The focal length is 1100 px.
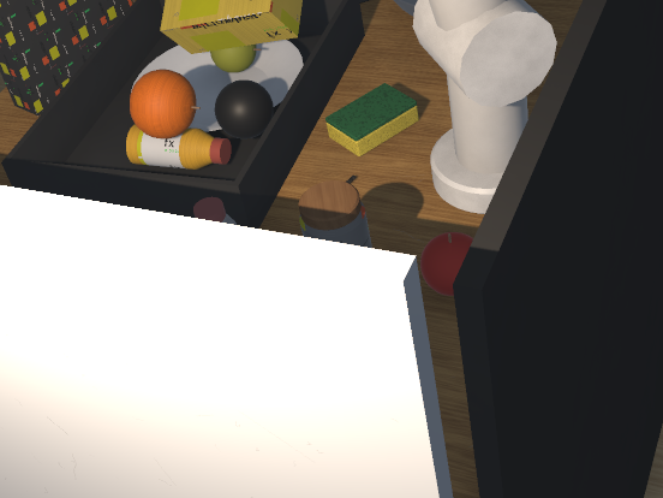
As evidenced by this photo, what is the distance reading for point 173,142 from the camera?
1.26m

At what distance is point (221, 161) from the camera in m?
1.26

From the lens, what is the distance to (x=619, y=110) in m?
1.09

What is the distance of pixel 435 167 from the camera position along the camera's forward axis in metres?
1.17

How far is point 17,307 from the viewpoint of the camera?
757 millimetres

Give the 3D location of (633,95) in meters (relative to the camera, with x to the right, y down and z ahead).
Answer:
(0.314, -0.159, 1.153)

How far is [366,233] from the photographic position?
1064 millimetres

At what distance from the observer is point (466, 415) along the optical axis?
0.97m

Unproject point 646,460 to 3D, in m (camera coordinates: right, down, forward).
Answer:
(0.513, 0.343, 1.820)

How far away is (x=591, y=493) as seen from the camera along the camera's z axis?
131.2 centimetres

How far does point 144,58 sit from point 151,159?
0.880 feet

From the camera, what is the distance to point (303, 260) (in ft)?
1.97

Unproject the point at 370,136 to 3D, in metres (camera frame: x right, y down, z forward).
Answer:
(0.045, -0.128, 1.256)
